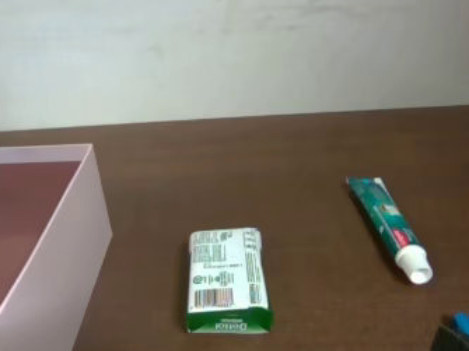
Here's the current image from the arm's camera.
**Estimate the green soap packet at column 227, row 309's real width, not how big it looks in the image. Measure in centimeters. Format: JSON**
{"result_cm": 5.1}

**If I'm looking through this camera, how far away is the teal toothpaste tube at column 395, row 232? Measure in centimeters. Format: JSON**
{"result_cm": 35.1}

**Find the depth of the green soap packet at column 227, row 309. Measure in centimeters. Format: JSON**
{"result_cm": 29.1}

